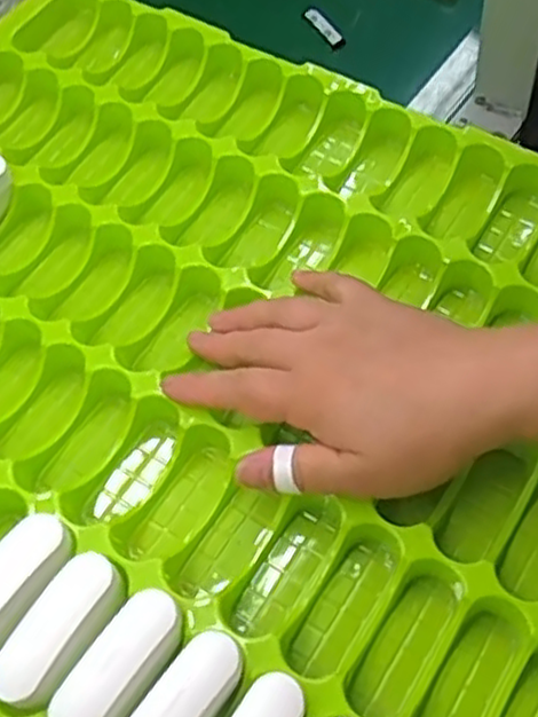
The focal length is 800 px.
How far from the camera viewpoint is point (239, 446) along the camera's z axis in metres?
0.387

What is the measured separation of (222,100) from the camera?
531mm

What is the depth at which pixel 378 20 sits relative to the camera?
61.3 cm

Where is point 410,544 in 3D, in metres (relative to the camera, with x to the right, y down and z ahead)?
(0.063, 0.083, 0.352)

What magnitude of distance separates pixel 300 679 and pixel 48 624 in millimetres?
107

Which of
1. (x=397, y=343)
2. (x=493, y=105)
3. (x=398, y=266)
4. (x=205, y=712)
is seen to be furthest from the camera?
(x=493, y=105)

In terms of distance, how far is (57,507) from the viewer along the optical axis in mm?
382

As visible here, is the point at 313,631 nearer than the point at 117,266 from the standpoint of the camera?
Yes

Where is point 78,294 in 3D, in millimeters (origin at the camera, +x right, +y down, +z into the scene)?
(-109, -37, 475)

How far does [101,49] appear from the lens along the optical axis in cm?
56.2

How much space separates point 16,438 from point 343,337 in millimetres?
186

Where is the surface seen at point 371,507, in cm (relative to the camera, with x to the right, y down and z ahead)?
(4.7, 6.8, 36.4)

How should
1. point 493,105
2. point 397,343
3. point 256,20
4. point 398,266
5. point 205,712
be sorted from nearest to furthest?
point 205,712
point 397,343
point 398,266
point 493,105
point 256,20

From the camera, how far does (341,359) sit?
36.3 cm

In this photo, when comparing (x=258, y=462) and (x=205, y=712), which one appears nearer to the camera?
(x=205, y=712)

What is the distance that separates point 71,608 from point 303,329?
161 millimetres

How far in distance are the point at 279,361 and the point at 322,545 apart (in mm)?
91

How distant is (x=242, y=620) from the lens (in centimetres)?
37.4

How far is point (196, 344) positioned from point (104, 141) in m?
0.175

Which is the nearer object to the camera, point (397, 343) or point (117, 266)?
point (397, 343)

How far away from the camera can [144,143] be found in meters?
0.505

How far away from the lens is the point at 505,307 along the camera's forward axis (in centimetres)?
42.7

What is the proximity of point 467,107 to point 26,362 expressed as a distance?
1.021 ft
